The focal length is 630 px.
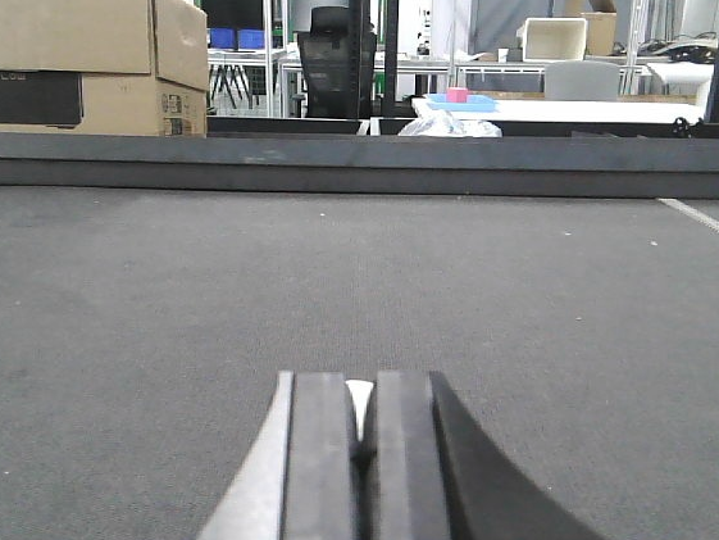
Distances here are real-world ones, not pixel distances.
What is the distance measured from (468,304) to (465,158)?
1.397 ft

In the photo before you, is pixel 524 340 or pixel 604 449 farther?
pixel 524 340

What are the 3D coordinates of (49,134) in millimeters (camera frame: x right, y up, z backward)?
(-470, 207, -962)

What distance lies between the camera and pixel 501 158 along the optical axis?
94.5cm

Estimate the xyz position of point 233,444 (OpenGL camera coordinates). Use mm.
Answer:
(-73, -102, -376)

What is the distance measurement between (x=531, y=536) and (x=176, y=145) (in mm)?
953

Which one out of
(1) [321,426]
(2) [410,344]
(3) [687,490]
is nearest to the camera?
(1) [321,426]

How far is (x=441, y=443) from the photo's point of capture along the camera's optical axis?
0.093m

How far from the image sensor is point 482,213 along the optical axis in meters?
0.835

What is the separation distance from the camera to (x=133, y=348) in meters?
0.485

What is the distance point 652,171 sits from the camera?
94.6 cm

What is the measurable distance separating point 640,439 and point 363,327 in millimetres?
222

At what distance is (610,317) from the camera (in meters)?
0.552

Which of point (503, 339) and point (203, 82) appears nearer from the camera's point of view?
point (503, 339)

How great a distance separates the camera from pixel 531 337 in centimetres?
51.4

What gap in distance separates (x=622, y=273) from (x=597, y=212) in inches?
8.33

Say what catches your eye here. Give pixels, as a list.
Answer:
- pink block [459,94]

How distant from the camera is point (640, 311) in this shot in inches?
22.23
